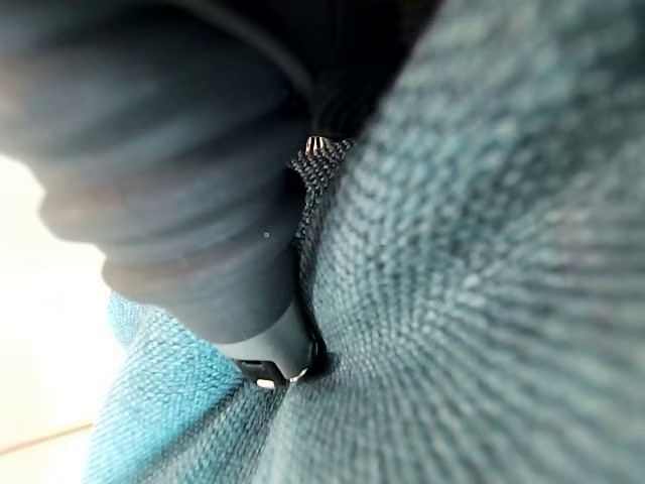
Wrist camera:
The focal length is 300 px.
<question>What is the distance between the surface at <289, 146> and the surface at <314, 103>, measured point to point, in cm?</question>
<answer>1.4 centimeters.</answer>
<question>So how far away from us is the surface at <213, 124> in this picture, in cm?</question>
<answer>4.8 centimeters.</answer>
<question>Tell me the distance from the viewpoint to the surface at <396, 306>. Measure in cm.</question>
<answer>6.1 centimeters.</answer>
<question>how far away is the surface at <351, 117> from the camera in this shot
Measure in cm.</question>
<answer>7.5 centimeters.</answer>
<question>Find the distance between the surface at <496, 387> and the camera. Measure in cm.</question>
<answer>4.3 centimeters.</answer>
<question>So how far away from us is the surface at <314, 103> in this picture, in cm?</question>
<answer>6.6 centimeters.</answer>
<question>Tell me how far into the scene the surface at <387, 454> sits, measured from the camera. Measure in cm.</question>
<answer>5.1 centimeters.</answer>
